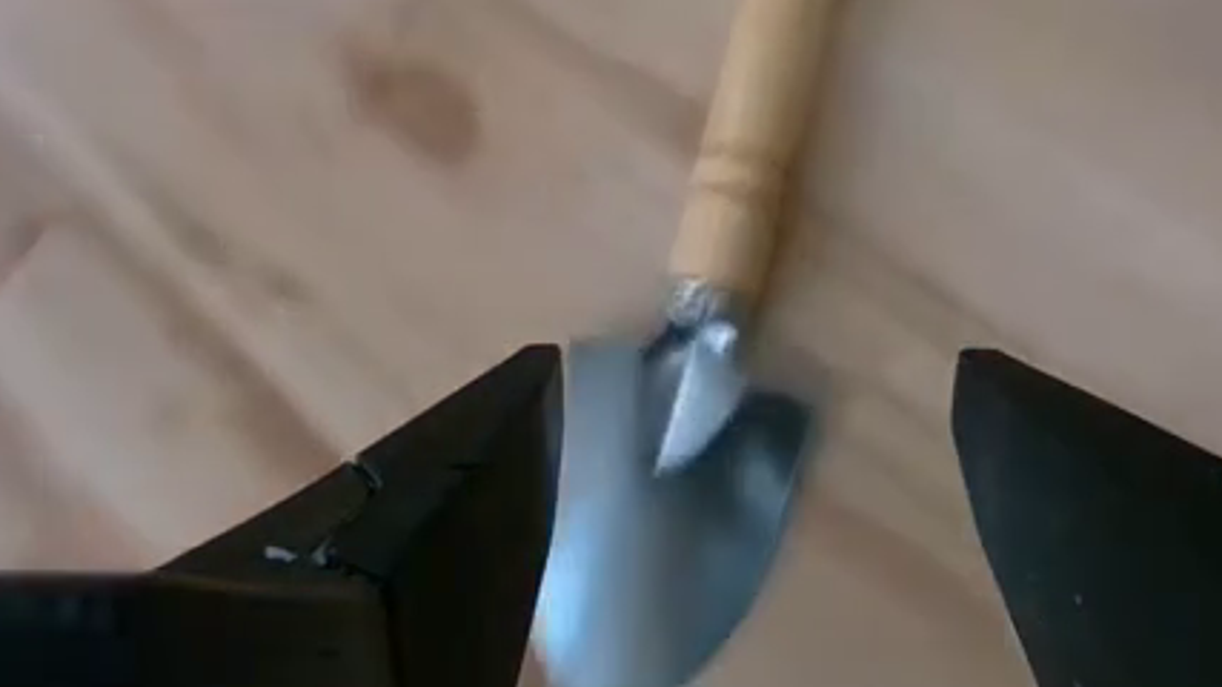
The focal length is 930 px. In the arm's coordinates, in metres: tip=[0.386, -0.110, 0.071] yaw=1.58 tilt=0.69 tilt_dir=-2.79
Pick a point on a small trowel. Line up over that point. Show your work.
Small trowel: at (699, 450)
Going straight down, the gripper lands at: (843, 448)
Error right in the picture ≈ -0.027 m
Error up in the picture ≈ 0.000 m
Picture right, in the arm's axes = (cos(yaw), sin(yaw)) = (cos(1.58), sin(1.58)) = (-0.009, 1.000)
Picture up, in the arm's axes = (-sin(yaw), cos(yaw)) = (-1.000, -0.009)
Move = error right × picture right + error up × picture up = -0.027 × (-0.009, 1.000) + 0.000 × (-1.000, -0.009) = (0.000, -0.027) m
New position = tip + move = (0.386, -0.110) + (0.000, -0.027) = (0.386, -0.137) m
Length of the move = √(0.000² + (-0.027)²) = 0.027 m
Lined up before the move (within 0.02 m)? 0.027 ≥ 0.02, so no
